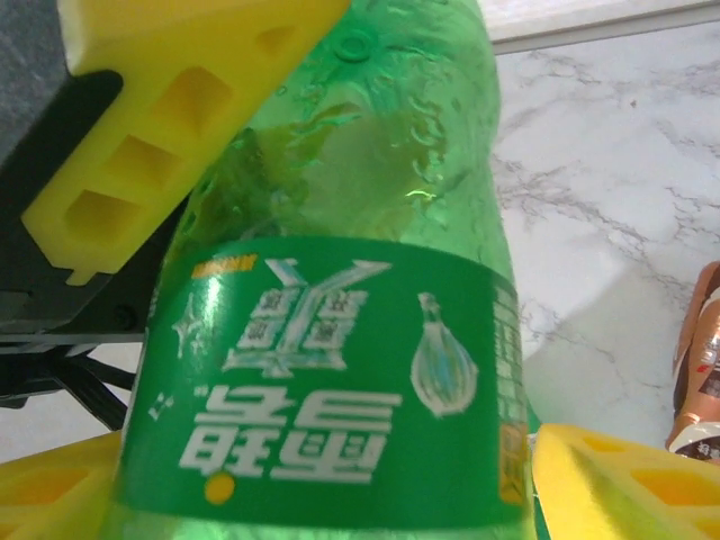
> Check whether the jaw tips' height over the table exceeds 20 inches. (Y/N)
N
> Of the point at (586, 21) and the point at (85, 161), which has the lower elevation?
The point at (586, 21)
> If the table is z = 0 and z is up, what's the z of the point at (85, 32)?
~16.0 inches
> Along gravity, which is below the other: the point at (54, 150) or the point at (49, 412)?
The point at (49, 412)
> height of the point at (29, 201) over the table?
~15.9 inches
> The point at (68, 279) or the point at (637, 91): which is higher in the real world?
The point at (68, 279)
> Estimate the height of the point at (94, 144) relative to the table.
~15.8 inches
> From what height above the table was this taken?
~16.1 inches
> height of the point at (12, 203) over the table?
~15.9 inches
